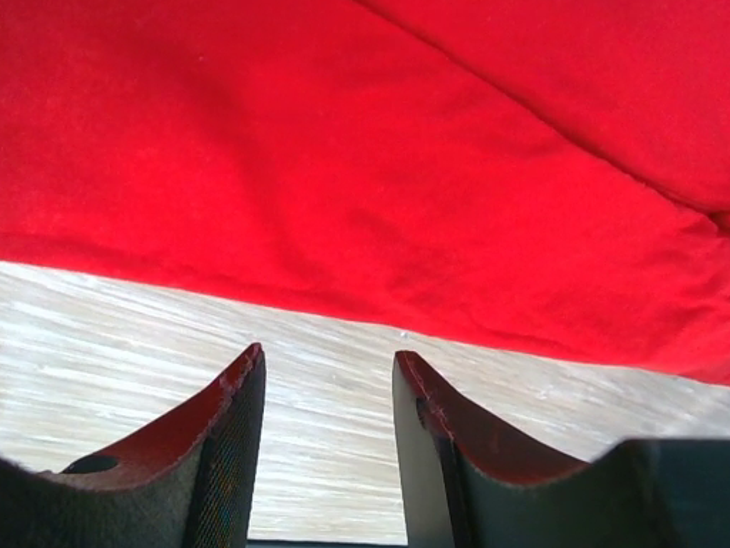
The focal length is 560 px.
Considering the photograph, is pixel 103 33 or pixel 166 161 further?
pixel 166 161

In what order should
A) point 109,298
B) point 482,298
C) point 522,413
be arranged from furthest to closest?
point 522,413
point 482,298
point 109,298

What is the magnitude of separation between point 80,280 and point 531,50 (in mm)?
196

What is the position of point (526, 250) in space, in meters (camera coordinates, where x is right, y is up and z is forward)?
(0.082, 0.012, 0.288)

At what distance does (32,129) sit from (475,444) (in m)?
0.163

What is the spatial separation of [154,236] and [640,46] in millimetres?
211

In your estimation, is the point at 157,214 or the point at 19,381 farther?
the point at 19,381

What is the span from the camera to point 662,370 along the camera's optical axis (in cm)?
39.1

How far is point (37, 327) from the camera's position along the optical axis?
0.718 feet

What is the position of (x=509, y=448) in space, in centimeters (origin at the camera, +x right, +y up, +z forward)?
(2.1, -2.5, 8.0)

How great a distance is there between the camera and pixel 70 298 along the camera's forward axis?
0.711 ft

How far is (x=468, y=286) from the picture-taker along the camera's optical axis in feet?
0.945

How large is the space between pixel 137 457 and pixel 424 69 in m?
0.171

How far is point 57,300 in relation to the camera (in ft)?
0.706

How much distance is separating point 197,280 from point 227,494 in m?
0.146

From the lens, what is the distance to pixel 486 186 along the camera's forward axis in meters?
0.252

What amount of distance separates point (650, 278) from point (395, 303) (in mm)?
163

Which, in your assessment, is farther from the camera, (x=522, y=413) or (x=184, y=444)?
(x=522, y=413)

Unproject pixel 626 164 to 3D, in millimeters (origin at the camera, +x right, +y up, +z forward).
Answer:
(126, 52, 274)

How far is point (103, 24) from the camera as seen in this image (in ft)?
0.513

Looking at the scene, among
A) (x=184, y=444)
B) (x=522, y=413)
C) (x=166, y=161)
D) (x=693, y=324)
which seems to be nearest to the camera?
(x=184, y=444)

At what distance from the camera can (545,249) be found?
29.1 cm

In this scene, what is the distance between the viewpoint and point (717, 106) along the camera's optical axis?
0.274 meters
